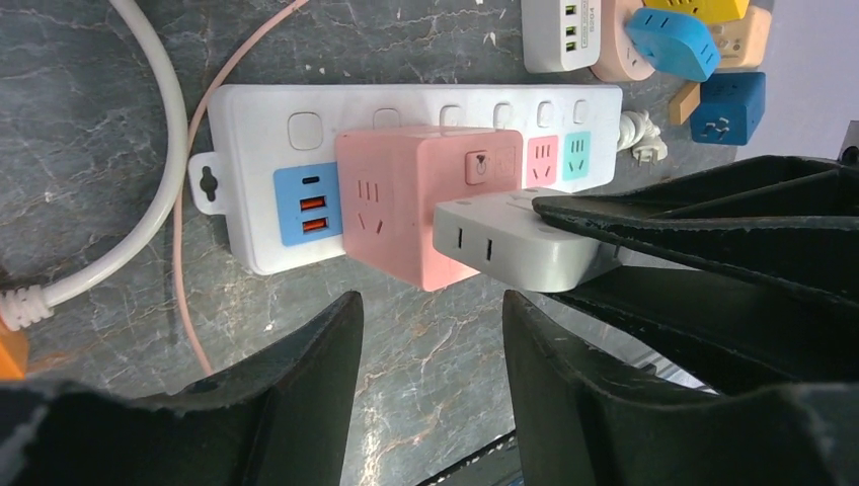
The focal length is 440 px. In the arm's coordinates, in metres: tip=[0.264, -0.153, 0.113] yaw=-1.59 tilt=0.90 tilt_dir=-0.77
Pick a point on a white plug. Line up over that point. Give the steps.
White plug: pixel (493, 235)
Going straight down, the gripper lands at: (326, 252)
Error right in the picture: about 0.010 m
Error up in the picture: about 0.024 m
Picture right, in the arm's axes = (cos(yaw), sin(yaw)) = (cos(-1.59), sin(-1.59)) = (-0.019, -1.000)
Picture up, in the arm's axes = (-sin(yaw), cos(yaw)) = (1.000, -0.019)
Move = error right * picture right + error up * picture up = 0.010 * (-0.019, -1.000) + 0.024 * (1.000, -0.019) = (0.024, -0.010) m
Target = tip + move = (0.264, -0.153) + (0.024, -0.010) = (0.288, -0.163) m
Length of the move = sqrt(0.024^2 + (-0.010)^2) = 0.026 m
Lined up before moving (within 0.02 m)? 0.026 >= 0.02, so no
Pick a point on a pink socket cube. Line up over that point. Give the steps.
Pink socket cube: pixel (409, 167)
Going straight down, the gripper lands at: (326, 252)
Error right in the picture: about 0.011 m
Error up in the picture: about 0.042 m
Picture right, in the arm's axes = (cos(yaw), sin(yaw)) = (cos(-1.59), sin(-1.59)) = (-0.019, -1.000)
Picture up, in the arm's axes = (-sin(yaw), cos(yaw)) = (1.000, -0.019)
Move = error right * picture right + error up * picture up = 0.011 * (-0.019, -1.000) + 0.042 * (1.000, -0.019) = (0.042, -0.012) m
Target = tip + move = (0.264, -0.153) + (0.042, -0.012) = (0.306, -0.165) m
Length of the move = sqrt(0.042^2 + (-0.012)^2) = 0.044 m
Lined up before moving (within 0.02 m)? 0.044 >= 0.02, so no
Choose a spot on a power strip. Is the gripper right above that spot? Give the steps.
Power strip: pixel (562, 27)
Going straight down, the gripper lands at: (326, 252)
Error right in the picture: about 0.173 m
Error up in the picture: about 0.116 m
Picture right, in the arm's axes = (cos(yaw), sin(yaw)) = (cos(-1.59), sin(-1.59)) = (-0.019, -1.000)
Picture up, in the arm's axes = (-sin(yaw), cos(yaw)) = (1.000, -0.019)
Move = error right * picture right + error up * picture up = 0.173 * (-0.019, -1.000) + 0.116 * (1.000, -0.019) = (0.113, -0.175) m
Target = tip + move = (0.264, -0.153) + (0.113, -0.175) = (0.377, -0.328) m
Length of the move = sqrt(0.113^2 + (-0.175)^2) = 0.208 m
Lined up (within 0.02 m)? 0.208 >= 0.02, so no
